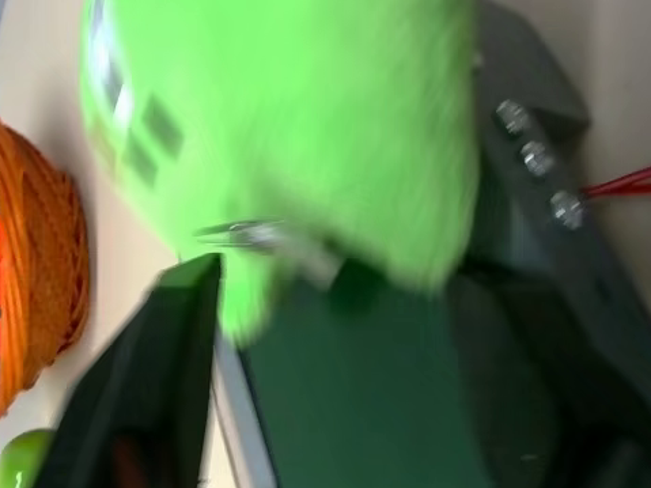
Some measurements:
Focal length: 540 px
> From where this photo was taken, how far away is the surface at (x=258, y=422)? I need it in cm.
14.2
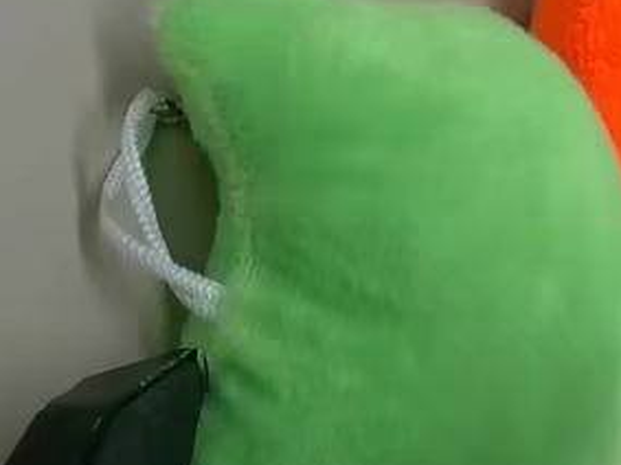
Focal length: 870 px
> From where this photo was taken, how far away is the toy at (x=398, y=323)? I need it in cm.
10.4
